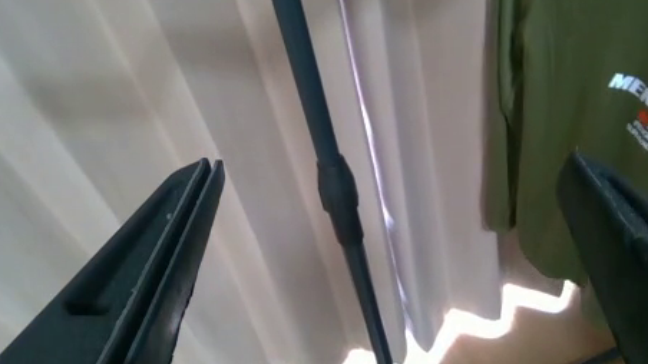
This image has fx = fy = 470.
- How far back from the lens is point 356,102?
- 0.571 m from the camera.
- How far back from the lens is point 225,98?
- 0.560 m from the camera.
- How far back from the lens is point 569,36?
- 0.490 m from the camera.
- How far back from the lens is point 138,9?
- 0.483 m from the camera.
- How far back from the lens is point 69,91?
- 0.517 m from the camera.
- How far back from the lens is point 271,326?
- 0.819 m from the camera.
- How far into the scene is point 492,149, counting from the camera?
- Its depth is about 0.670 m.
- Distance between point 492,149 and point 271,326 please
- About 0.476 m, straight-line.
